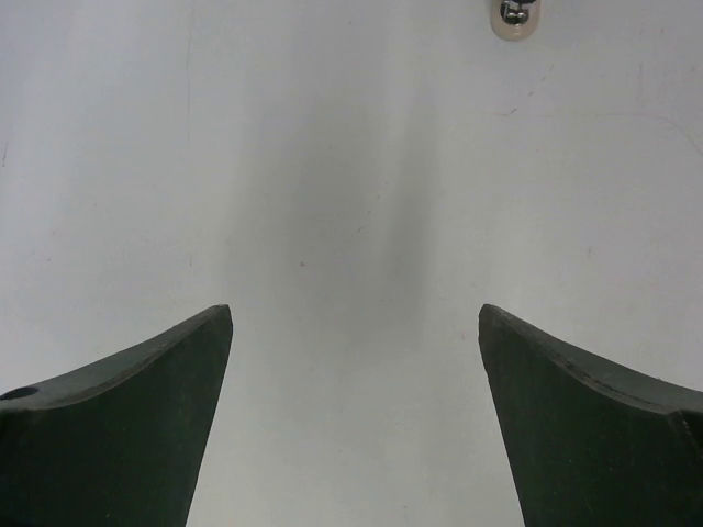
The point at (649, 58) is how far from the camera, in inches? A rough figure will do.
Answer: 13 inches
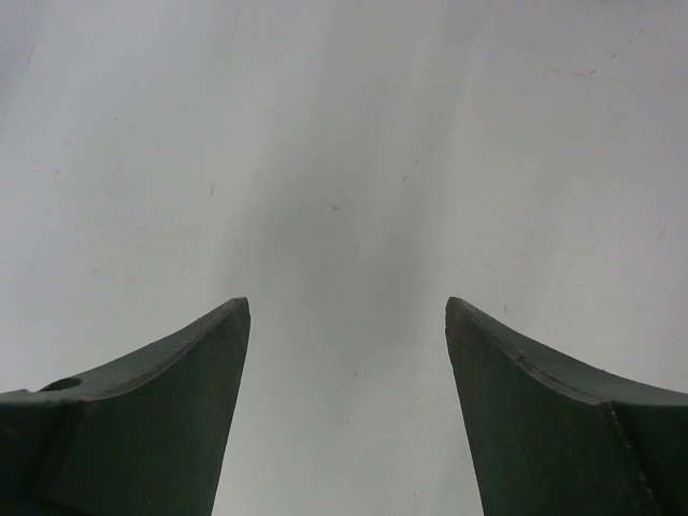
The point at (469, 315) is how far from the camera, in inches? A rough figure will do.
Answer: 5 inches
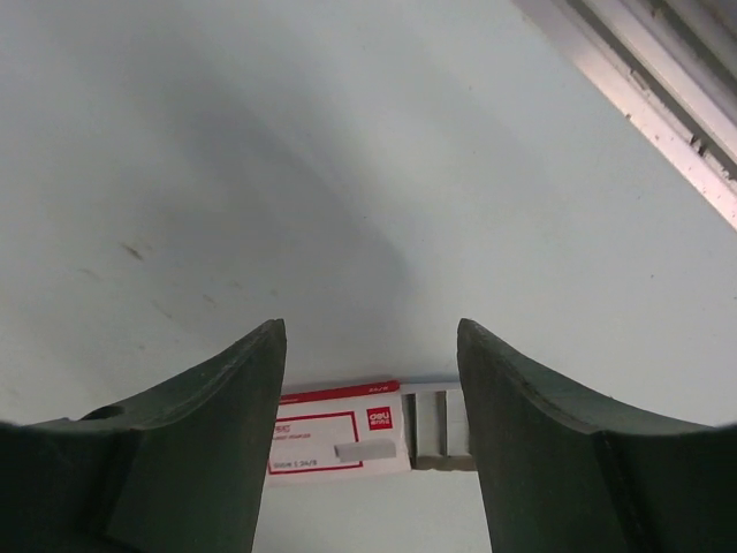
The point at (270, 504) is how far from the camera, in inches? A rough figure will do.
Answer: 8 inches
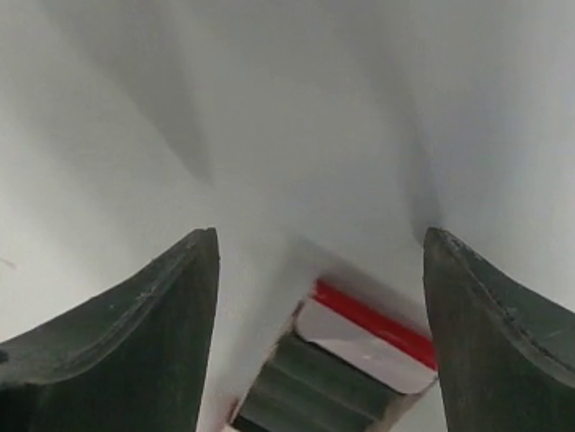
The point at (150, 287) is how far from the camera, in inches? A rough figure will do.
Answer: 4 inches
